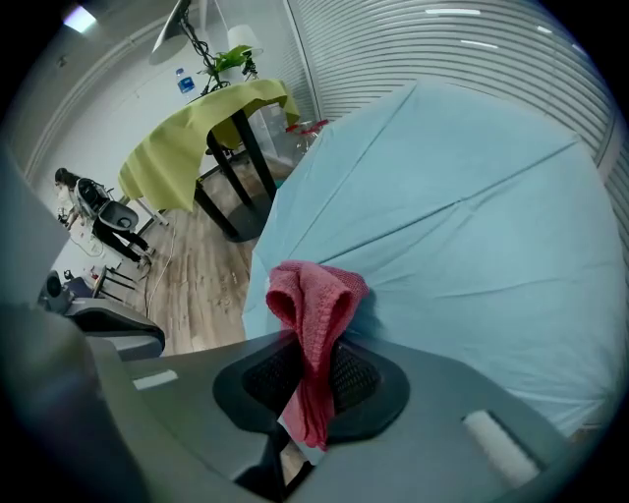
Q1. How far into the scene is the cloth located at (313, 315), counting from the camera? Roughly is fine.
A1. Roughly 0.08 meters.

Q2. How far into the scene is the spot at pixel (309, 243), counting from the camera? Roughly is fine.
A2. Roughly 0.16 meters.

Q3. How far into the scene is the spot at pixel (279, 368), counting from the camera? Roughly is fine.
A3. Roughly 0.07 meters.

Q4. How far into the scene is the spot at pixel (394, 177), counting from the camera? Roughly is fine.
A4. Roughly 0.12 meters.

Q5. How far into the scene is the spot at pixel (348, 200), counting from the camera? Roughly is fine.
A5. Roughly 0.14 meters.

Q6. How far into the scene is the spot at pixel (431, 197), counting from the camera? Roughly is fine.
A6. Roughly 0.09 meters.

